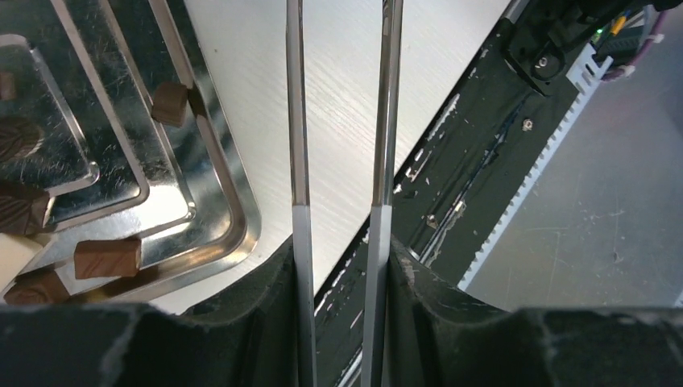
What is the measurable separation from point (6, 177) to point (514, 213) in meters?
0.392

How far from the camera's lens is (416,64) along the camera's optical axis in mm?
276

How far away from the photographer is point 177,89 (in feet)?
0.678

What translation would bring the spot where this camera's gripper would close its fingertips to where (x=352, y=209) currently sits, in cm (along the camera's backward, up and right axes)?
(-13.6, 0.7, 0.6)

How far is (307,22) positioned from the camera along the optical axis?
242 millimetres

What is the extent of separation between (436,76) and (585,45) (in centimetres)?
16.4

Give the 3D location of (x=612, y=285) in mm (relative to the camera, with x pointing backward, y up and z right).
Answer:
(-419, -109, 323)

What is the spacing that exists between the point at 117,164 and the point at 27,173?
4.7 centimetres

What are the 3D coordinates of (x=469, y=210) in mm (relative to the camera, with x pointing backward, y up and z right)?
(-322, -15, 114)

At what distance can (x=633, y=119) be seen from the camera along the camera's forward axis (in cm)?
37.2

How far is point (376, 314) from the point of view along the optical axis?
10.7 cm

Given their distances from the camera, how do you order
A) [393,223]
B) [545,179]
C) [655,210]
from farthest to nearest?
[655,210] > [545,179] > [393,223]

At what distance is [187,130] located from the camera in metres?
0.231

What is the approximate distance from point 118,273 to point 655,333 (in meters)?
0.261

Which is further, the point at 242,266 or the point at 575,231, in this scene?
the point at 575,231

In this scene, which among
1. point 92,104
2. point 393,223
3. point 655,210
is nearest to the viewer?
point 92,104

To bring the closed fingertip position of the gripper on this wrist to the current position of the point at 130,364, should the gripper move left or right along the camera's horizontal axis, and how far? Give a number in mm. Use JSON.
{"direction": "left", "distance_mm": 19}

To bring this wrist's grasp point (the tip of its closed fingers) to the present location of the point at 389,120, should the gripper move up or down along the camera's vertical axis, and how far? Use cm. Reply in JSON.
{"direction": "up", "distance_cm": 4.2}

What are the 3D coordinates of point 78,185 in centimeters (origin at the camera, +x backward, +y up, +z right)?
(-21.6, 0.6, -16.9)

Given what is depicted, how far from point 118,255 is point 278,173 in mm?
115

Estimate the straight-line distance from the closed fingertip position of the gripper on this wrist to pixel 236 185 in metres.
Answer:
0.120

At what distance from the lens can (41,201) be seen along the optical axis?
0.675 feet

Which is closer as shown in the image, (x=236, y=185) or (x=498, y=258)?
(x=236, y=185)

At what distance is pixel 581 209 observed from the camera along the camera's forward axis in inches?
14.65

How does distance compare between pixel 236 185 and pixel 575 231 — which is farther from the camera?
pixel 575 231

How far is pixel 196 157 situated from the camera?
0.775 ft

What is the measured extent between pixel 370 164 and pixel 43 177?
21.6cm
